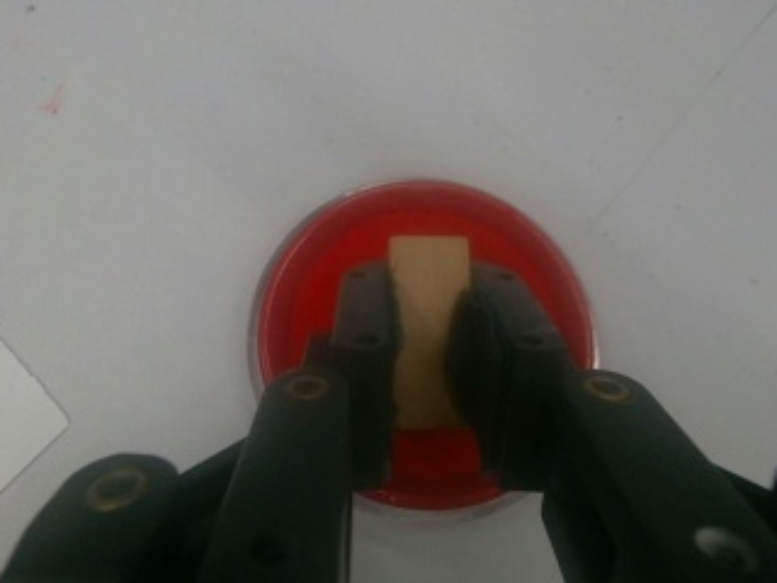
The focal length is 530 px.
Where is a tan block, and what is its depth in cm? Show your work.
Position in the image: (428, 317)
Edge pixels: (429, 236), (429, 428)
Size in pixels = 428 - 236 = 192 px
Actual size ≈ 3.4 cm
Distance from the camera = focal length * actual size / size in pixels = 530 * 3.4 / 192 = 9.4 cm
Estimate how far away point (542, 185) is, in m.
0.149
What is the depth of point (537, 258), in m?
0.126
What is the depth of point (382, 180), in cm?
14.7
